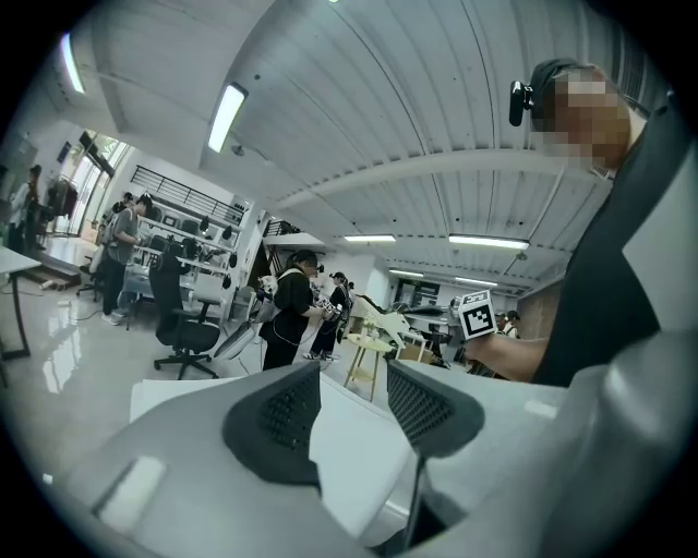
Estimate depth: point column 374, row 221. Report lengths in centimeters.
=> About 337.9 cm.
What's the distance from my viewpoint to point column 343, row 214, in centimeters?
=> Estimated at 337.6 cm.
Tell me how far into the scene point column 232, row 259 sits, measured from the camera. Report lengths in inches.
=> Depth: 100.9 in.
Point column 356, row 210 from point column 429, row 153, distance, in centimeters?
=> It comes to 188.9 cm.
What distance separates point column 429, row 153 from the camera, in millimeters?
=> Roughly 1410 mm from the viewpoint.
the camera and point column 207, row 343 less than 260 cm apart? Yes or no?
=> yes
